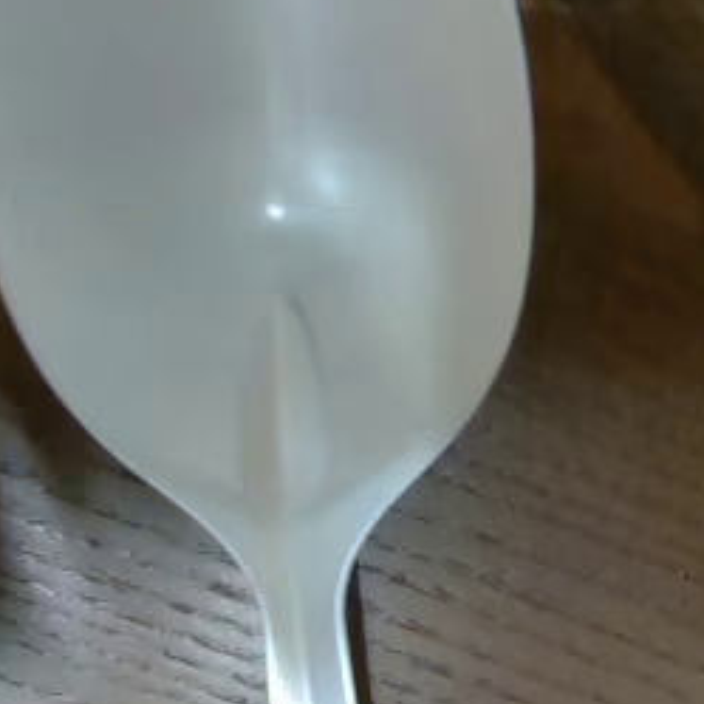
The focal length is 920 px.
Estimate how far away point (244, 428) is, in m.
0.075
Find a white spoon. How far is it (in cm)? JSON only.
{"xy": [236, 40], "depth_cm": 6.2}
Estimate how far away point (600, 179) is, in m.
0.073
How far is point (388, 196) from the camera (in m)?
0.067
